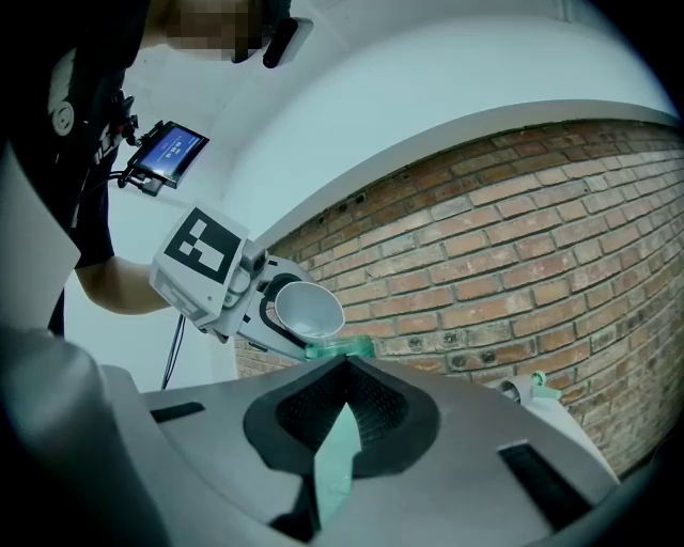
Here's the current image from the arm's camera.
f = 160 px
Judging by eye, point (285, 197) is 62.1 centimetres from the camera.
Along the camera's viewing axis, point (467, 253) is 36.4 centimetres out.
Seen from the camera, point (262, 176) lies at a depth of 83.4 centimetres.
Taking depth into account, point (262, 176) and point (392, 186) are 79.9 centimetres apart.
Point (392, 186) appears at a camera distance of 51.0 centimetres.
Point (445, 284) and point (207, 364) differ in depth, and the closer of them is point (445, 284).
The scene depth at point (449, 290) is 38.1 centimetres.
